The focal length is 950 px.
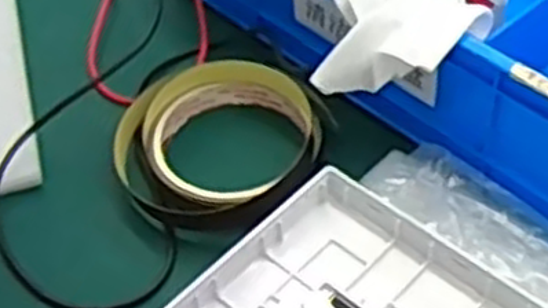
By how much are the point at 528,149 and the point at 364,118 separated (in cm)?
8.5

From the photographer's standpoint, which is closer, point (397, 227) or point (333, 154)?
point (397, 227)

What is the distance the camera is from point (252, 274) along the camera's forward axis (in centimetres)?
43.0

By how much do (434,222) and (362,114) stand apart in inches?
2.66

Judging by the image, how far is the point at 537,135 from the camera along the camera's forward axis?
0.424 metres

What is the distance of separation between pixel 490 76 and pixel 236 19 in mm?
185

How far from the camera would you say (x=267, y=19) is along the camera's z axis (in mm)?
537

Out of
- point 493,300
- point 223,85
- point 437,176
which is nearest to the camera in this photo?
point 493,300

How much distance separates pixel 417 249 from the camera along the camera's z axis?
426 millimetres

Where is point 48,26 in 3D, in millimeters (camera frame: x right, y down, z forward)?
(-136, -77, 578)

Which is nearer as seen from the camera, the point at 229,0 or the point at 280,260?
the point at 280,260

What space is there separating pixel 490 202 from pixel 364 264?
0.066m

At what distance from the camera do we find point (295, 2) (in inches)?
20.06

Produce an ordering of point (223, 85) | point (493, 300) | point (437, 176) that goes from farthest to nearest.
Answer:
point (223, 85) > point (437, 176) > point (493, 300)

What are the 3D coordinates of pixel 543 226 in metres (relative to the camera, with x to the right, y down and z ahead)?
(0.122, 0.033, 0.429)

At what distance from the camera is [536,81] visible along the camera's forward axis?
399 millimetres

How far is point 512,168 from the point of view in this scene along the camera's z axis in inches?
17.43

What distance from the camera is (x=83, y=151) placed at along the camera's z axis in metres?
0.494

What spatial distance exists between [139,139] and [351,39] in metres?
0.125

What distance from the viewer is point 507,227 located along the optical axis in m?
0.430

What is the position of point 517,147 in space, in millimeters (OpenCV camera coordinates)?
(112, -3, 436)

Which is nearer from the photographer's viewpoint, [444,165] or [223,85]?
[444,165]

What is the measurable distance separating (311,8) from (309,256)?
142mm
